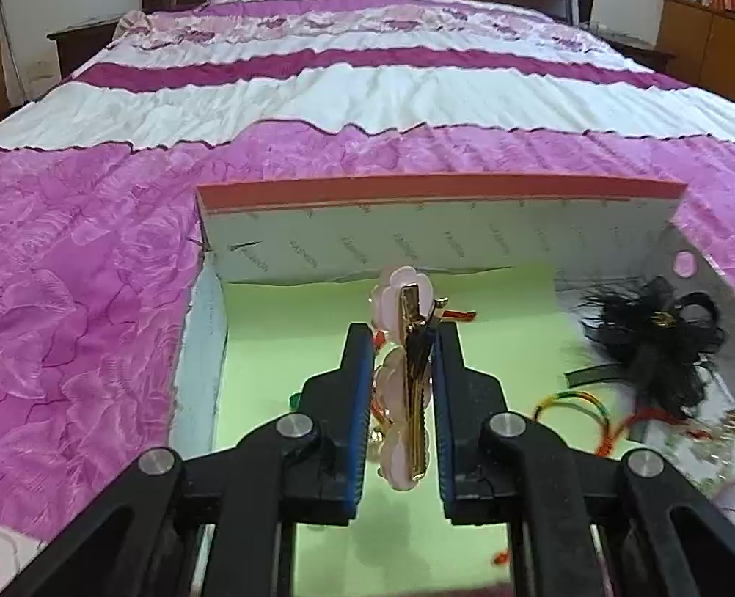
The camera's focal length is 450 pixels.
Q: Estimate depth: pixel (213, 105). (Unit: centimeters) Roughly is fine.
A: 55
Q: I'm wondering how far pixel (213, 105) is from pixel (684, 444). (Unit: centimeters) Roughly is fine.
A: 62
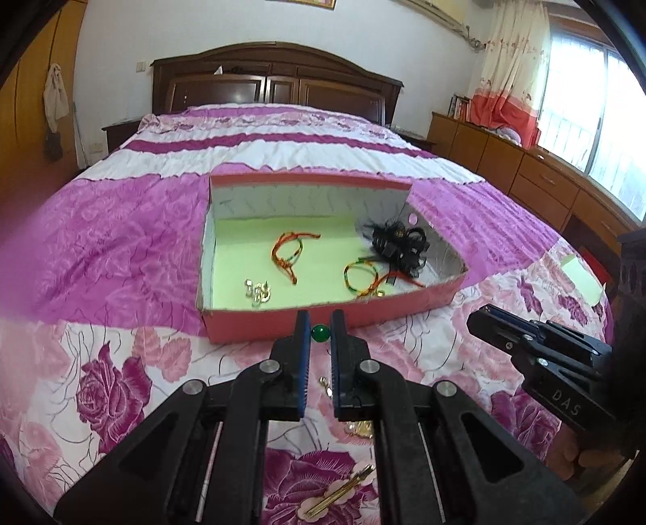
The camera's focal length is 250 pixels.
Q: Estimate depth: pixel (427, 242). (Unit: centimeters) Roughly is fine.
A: 30
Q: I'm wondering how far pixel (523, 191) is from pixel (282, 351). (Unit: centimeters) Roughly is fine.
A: 193
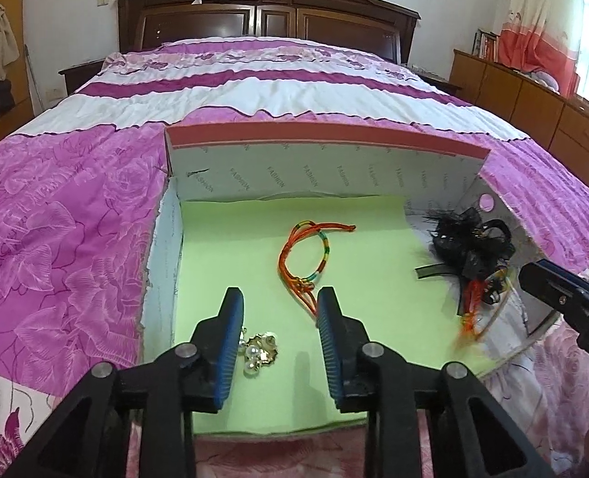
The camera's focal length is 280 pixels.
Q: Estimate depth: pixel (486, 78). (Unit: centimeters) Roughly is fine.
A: 147
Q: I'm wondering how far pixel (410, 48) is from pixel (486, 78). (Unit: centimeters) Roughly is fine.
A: 63
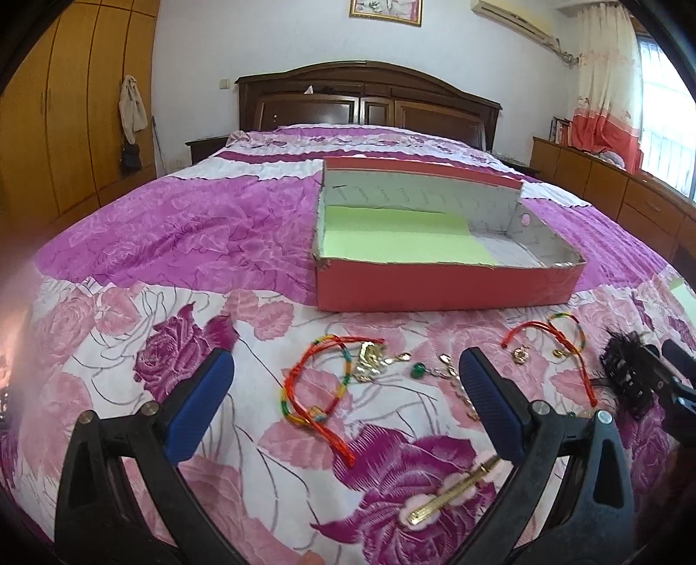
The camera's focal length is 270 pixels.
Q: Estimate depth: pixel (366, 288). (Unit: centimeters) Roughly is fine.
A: 19
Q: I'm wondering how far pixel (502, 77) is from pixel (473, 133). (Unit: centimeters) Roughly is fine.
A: 69
